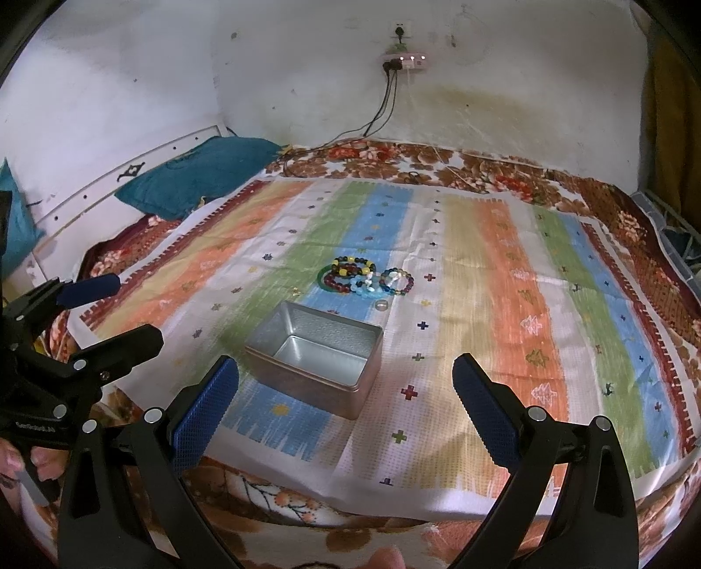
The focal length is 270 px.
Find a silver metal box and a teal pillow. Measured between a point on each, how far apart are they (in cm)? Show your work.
Silver metal box: pixel (322, 358), depth ≈ 35.1 cm
Teal pillow: pixel (171, 190), depth ≈ 75.7 cm
Difference across the image ≈ 73.5 cm
Depth difference = 75.7 − 35.1 = 40.6 cm
Distance = √(difference across the image² + depth difference²) = √(73.5² + 40.6²) = 84.0 cm
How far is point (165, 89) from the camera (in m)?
0.764
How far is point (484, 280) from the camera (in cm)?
45.1
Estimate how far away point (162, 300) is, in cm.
44.7
